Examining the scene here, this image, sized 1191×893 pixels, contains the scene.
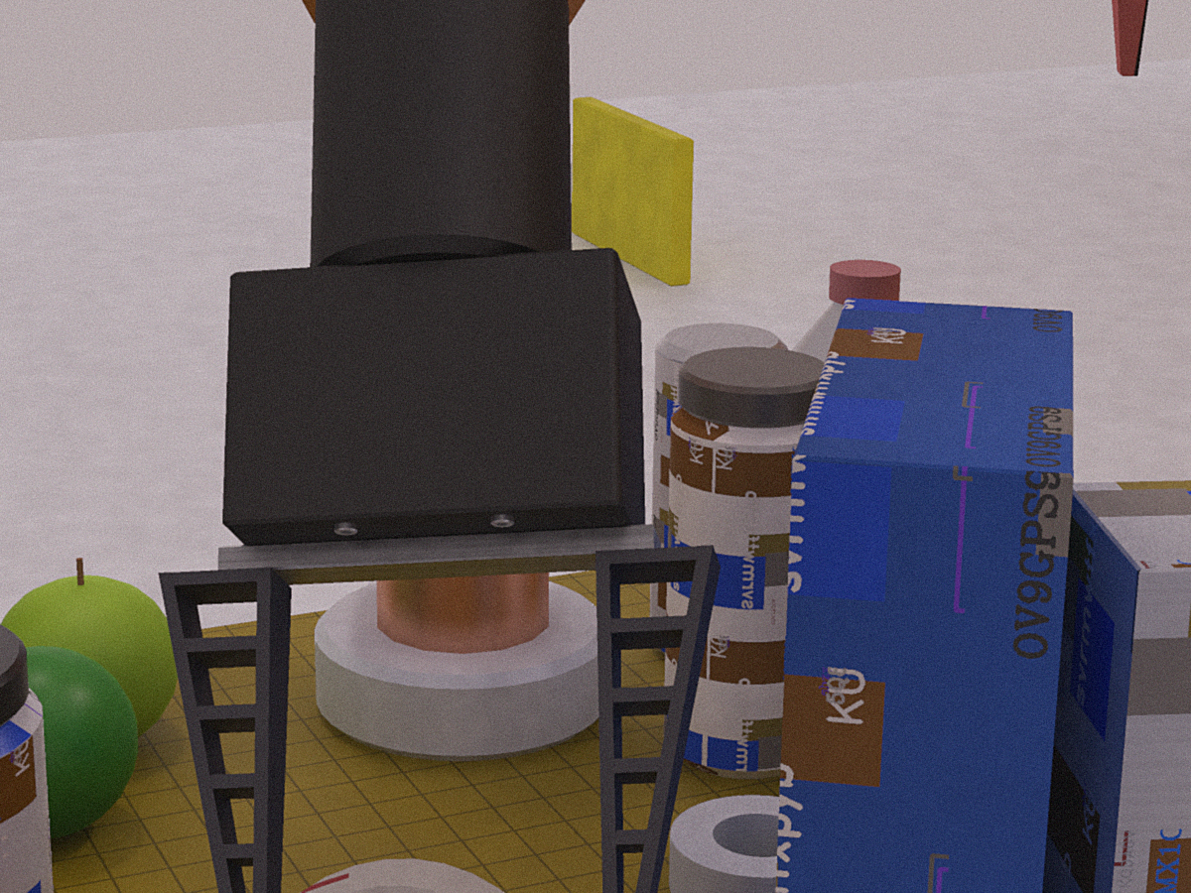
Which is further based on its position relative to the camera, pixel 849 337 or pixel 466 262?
pixel 849 337

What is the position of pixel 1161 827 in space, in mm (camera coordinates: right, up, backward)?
(154, -103, -689)

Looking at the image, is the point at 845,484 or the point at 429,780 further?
the point at 429,780

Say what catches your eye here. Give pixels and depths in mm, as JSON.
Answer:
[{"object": "ball", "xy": [81, 736], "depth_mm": 853}]

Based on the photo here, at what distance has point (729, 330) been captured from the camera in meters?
1.022

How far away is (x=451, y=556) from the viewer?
1.803 ft

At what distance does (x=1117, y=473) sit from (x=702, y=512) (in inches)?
99.22

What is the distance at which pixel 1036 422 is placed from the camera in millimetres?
632

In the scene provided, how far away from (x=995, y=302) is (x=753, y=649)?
10.910ft

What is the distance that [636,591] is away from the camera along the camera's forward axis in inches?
43.85

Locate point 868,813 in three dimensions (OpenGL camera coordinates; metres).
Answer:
(0.068, -0.091, -0.629)

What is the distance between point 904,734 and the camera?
62.1 centimetres

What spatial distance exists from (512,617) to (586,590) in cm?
15.8

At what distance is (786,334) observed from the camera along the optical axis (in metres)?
3.963

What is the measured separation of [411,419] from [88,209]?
14.095 feet

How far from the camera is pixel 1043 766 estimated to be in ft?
2.025

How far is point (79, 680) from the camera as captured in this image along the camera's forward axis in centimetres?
86.3

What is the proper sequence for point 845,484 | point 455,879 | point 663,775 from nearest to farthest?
point 455,879 → point 663,775 → point 845,484
